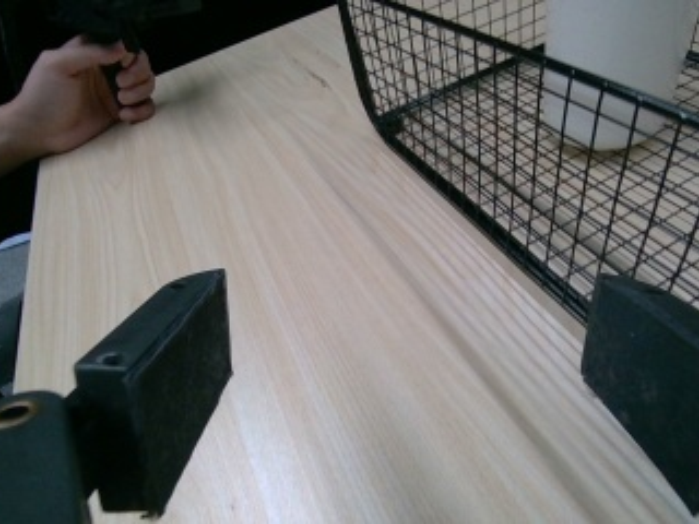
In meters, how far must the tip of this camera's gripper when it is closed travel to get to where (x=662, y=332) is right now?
0.054

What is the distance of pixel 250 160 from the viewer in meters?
0.360

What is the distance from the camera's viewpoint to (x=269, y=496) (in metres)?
0.182

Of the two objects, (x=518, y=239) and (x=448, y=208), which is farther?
(x=448, y=208)

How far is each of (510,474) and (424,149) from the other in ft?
0.682

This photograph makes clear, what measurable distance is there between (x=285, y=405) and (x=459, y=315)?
0.290ft

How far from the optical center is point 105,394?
0.063 m

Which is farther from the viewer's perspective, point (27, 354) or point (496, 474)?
point (27, 354)

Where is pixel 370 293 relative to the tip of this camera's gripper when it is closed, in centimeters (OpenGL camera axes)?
(-0.1, -1.0, -12.9)

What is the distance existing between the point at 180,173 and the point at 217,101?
0.375ft

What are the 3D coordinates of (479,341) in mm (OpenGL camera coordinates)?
(57, -35, -207)

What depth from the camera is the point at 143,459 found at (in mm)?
66

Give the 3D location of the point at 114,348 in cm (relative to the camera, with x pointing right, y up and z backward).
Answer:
(-3.3, -1.2, -6.7)

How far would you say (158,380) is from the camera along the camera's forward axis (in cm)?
6.8

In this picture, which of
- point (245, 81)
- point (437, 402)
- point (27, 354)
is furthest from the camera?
point (245, 81)

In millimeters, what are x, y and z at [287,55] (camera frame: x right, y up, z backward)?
(-64, 215, -495)

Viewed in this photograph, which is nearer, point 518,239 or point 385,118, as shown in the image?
point 518,239

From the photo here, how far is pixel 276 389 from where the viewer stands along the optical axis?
21.5cm

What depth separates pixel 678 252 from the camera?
212mm

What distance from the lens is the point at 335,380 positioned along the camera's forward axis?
0.211 metres

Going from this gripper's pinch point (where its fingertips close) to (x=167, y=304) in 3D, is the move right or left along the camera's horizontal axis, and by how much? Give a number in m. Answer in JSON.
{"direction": "left", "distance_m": 0.042}

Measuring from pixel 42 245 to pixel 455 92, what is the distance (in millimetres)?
324

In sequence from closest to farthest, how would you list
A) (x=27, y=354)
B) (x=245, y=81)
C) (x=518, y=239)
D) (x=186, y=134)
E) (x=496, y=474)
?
(x=496, y=474)
(x=518, y=239)
(x=27, y=354)
(x=186, y=134)
(x=245, y=81)

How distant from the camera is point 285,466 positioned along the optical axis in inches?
7.44

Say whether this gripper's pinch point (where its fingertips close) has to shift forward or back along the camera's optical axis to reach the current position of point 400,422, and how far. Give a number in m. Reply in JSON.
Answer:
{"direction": "forward", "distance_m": 0.078}

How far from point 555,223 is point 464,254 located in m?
0.047

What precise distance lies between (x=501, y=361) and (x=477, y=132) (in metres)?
0.174
